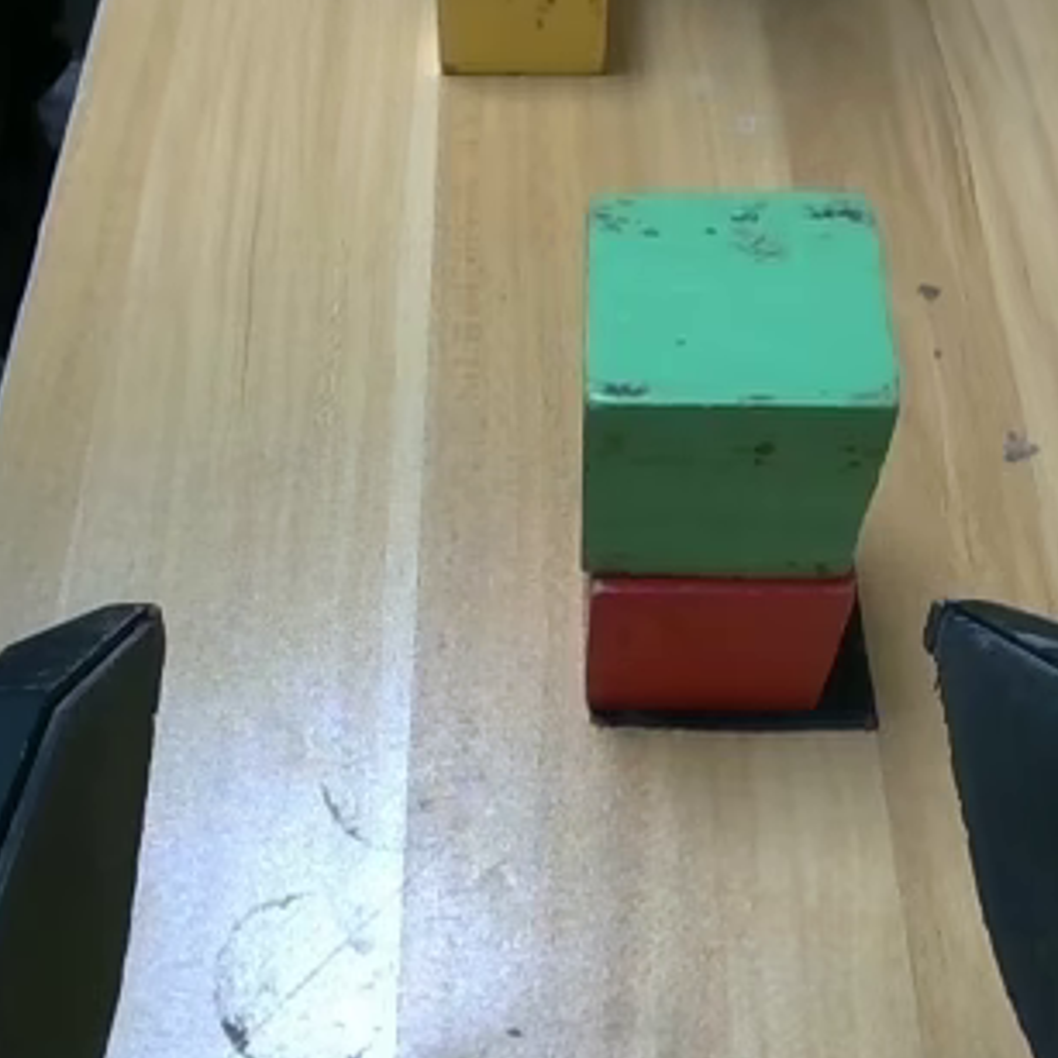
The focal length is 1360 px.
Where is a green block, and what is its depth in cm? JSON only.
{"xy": [742, 367], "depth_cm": 17.4}
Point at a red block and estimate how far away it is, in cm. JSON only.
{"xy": [673, 642], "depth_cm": 21.6}
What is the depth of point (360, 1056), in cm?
20.8
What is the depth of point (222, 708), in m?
0.24
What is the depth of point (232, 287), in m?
0.30
